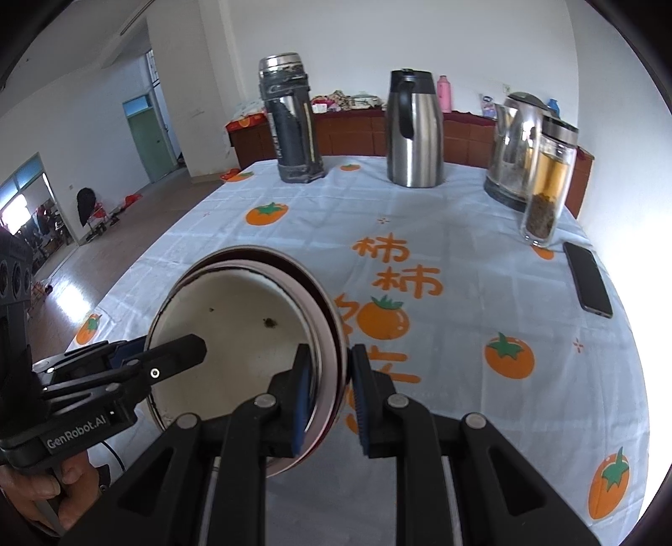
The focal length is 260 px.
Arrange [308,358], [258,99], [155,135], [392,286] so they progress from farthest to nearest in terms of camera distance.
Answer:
[155,135] > [258,99] > [392,286] > [308,358]

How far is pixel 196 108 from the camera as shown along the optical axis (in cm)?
257.7

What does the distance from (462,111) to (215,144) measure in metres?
3.076

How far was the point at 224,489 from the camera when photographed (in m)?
0.041

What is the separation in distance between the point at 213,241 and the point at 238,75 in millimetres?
3038

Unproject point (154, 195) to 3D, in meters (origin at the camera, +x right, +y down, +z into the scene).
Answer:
(-3.224, -1.701, 3.738)

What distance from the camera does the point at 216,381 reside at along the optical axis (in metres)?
0.146

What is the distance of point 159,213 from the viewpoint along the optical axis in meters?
2.948

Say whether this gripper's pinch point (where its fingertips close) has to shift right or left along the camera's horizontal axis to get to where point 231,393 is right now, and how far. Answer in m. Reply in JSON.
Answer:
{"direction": "left", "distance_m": 0.063}

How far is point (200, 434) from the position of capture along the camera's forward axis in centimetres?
6.1

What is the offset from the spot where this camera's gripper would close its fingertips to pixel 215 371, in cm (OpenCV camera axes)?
(-7.4, 1.7, 1.9)

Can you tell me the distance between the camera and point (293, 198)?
1.737 ft

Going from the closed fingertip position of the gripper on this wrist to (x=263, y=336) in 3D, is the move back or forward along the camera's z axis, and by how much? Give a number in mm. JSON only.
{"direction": "forward", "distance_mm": 24}

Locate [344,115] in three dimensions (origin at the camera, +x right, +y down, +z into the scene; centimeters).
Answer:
(13.8, -149.1, 186.6)

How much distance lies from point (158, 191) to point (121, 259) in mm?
2391

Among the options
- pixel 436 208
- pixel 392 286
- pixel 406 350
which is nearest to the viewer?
pixel 406 350

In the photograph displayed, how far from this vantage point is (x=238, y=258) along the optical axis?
0.139 meters

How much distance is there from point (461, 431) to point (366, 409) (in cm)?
3.2

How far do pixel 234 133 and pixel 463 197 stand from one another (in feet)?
8.827

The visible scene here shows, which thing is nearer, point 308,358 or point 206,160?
point 308,358

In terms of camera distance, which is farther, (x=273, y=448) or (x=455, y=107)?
(x=455, y=107)

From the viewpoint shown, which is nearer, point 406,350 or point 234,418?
point 234,418

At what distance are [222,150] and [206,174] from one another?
63.1 cm

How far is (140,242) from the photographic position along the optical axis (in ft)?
8.007

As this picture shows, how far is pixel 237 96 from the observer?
2306 mm

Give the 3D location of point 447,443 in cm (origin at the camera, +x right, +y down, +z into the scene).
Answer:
(3.6, 4.8, 6.2)

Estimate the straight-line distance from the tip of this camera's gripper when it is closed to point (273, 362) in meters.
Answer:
0.042
